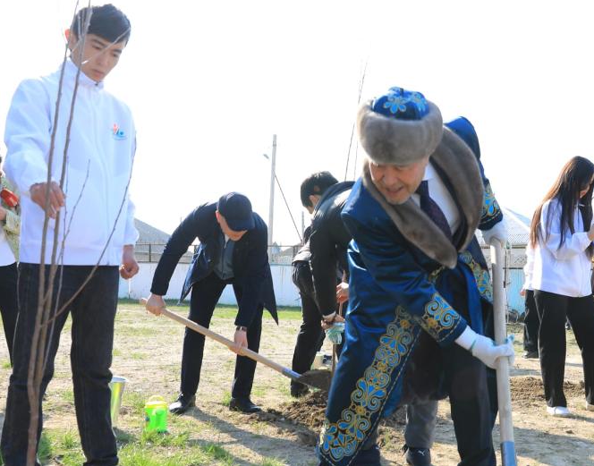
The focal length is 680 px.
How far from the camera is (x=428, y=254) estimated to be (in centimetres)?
263

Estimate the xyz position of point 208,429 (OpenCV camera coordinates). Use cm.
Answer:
(-56, 126, 437)

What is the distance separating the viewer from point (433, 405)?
353 centimetres

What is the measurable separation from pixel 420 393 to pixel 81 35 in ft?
6.55

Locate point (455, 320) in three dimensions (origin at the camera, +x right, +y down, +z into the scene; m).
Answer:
(0.62, 0.34, 2.60)

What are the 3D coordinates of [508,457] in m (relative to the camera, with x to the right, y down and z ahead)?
(0.79, 0.84, 2.49)

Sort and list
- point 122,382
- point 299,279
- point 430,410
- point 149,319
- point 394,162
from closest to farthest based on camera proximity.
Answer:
point 394,162 < point 430,410 < point 122,382 < point 299,279 < point 149,319

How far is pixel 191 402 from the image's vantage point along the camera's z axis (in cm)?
496

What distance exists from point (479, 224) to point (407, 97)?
0.79m

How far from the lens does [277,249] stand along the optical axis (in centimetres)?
2541

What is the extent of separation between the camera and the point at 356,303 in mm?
2900

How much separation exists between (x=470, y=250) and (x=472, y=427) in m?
0.76

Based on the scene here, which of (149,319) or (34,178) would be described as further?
(149,319)

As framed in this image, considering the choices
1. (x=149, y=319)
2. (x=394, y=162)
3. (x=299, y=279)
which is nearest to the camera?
(x=394, y=162)

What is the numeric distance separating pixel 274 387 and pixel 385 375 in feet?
10.6

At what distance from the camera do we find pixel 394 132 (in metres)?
2.37

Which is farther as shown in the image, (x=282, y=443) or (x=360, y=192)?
(x=282, y=443)

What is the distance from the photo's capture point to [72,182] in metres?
2.83

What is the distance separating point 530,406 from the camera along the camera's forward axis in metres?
5.10

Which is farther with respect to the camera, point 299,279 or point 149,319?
point 149,319

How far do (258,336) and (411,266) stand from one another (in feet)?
8.54

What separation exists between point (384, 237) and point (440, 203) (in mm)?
297

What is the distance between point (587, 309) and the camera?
15.5ft
